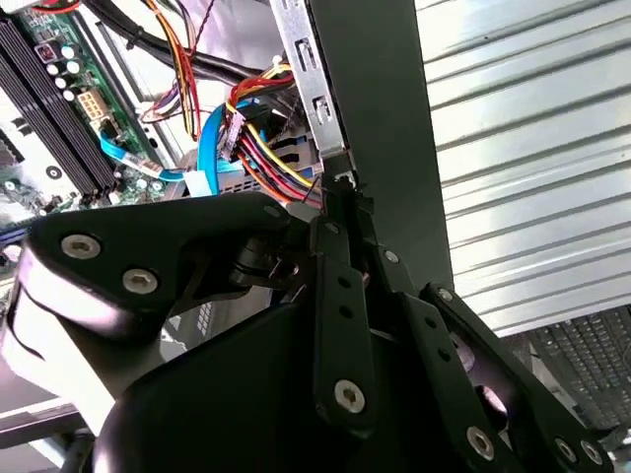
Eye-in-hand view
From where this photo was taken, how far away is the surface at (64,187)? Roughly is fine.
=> 33 cm or so.
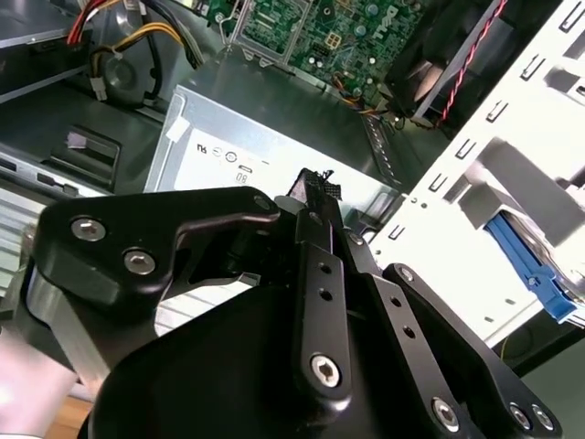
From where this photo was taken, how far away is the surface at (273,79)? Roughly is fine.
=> 28 cm or so.
